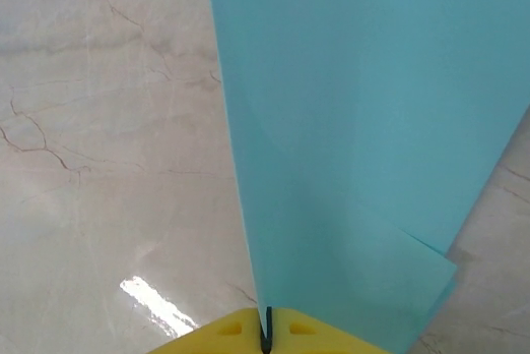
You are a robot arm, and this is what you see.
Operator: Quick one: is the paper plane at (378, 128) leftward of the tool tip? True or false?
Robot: false
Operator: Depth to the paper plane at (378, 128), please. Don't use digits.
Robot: ten centimetres
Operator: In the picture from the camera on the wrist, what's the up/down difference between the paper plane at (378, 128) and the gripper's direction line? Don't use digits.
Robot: four centimetres up
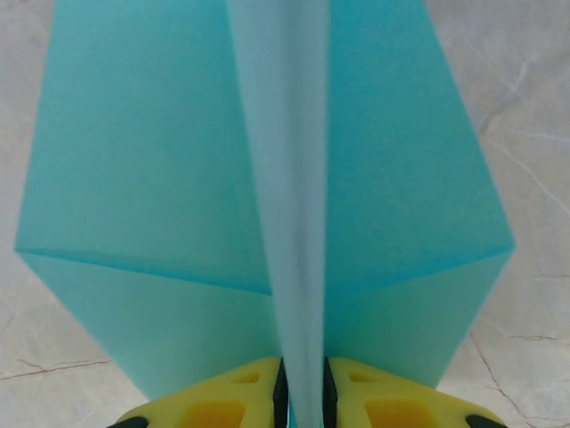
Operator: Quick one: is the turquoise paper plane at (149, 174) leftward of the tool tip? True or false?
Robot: true
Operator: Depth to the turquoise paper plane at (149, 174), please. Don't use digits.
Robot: nine centimetres
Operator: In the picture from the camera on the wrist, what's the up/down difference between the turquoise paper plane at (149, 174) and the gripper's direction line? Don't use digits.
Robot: five centimetres up
